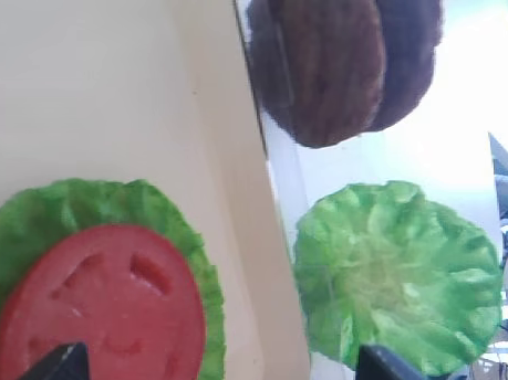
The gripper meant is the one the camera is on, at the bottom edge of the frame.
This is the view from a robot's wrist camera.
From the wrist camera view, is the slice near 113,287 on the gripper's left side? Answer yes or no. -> Yes
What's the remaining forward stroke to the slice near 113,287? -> 6 centimeters.
